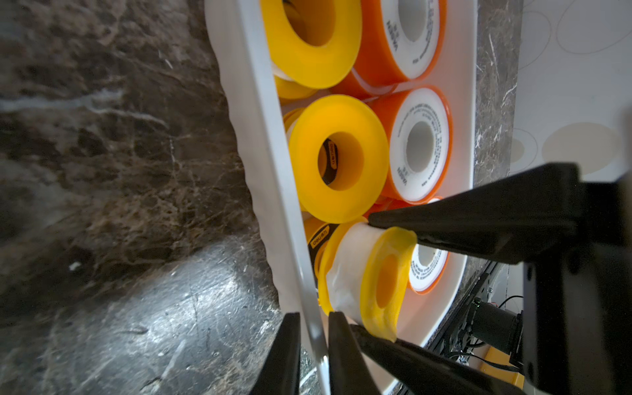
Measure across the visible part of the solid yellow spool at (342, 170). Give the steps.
Physical span ≈ 5.7 cm
Endpoints: (328, 96), (352, 218)
Apparent span = √((352 − 328)² + (218 − 96)²) = 124 px
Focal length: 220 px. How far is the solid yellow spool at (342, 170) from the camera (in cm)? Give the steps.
Distance from the camera = focal length × physical span / apparent span = 220 × 5.7 / 124 = 10.1 cm
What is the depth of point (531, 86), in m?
0.493
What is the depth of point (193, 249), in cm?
11.7
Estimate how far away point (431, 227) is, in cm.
10.5
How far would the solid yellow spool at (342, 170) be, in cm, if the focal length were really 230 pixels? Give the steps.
Distance from the camera = focal length × physical span / apparent span = 230 × 5.7 / 124 = 10.6 cm
